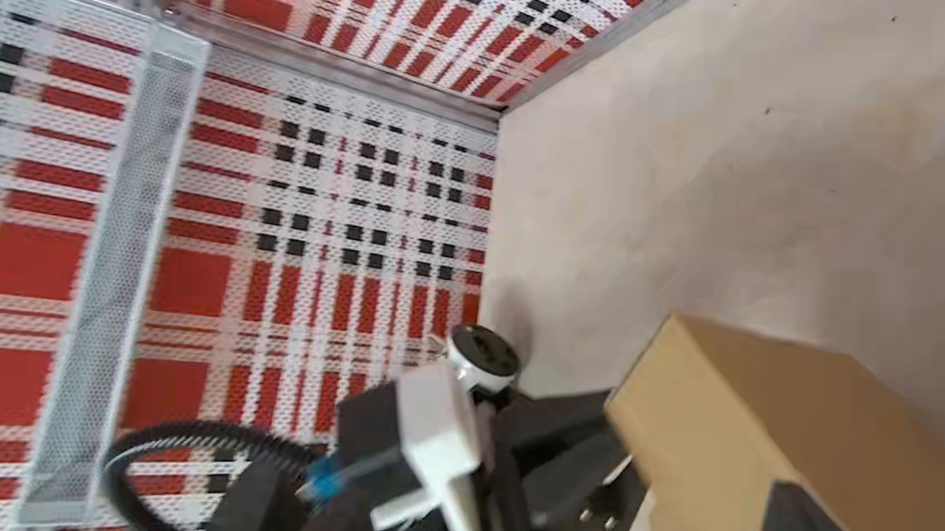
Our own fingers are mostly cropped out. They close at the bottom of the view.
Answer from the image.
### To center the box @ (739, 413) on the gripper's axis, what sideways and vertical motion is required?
right by 62 mm, down by 59 mm

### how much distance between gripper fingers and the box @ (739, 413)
116 mm

